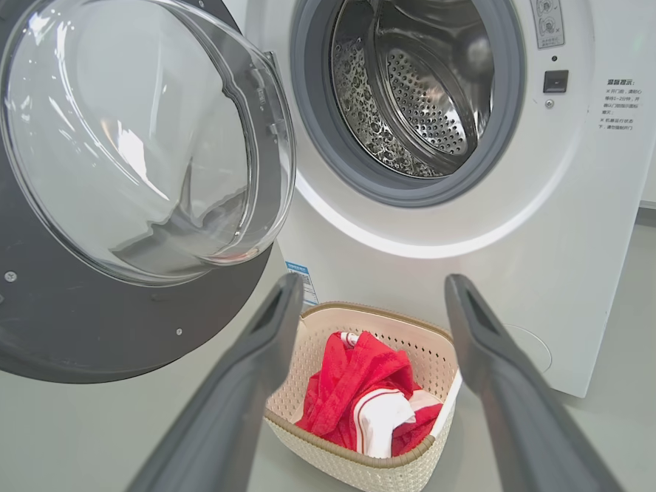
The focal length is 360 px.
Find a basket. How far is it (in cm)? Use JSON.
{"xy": [391, 478], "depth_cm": 40.3}
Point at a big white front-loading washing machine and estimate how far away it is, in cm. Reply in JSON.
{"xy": [105, 127], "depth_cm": 27.6}
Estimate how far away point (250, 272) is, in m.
0.474
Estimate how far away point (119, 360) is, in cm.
31.7
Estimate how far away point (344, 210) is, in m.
0.620
